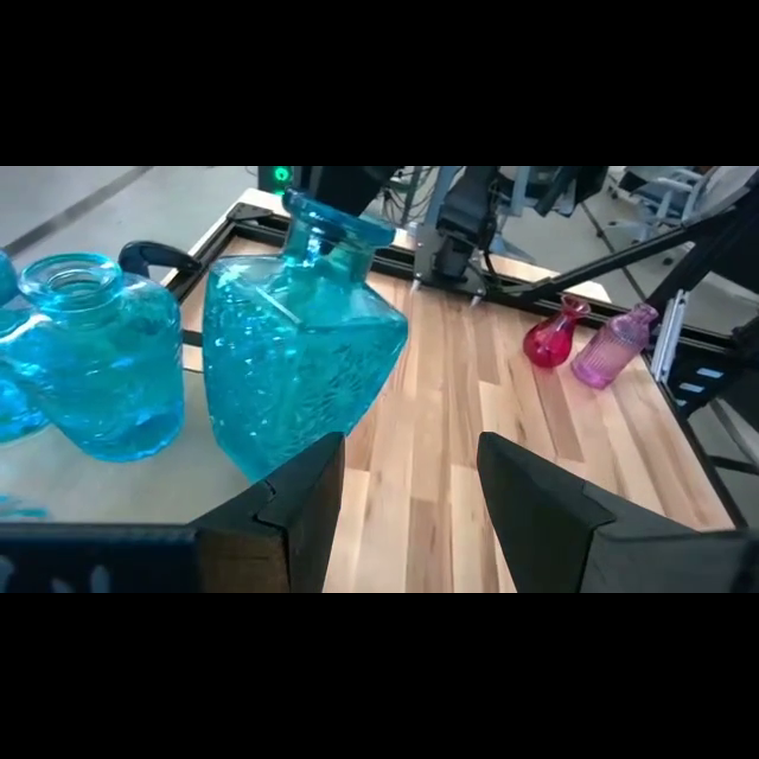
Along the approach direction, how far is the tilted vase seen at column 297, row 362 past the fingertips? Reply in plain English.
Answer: Roughly 31 millimeters ahead of the tips.
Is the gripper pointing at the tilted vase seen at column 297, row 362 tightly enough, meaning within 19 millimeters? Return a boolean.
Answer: False
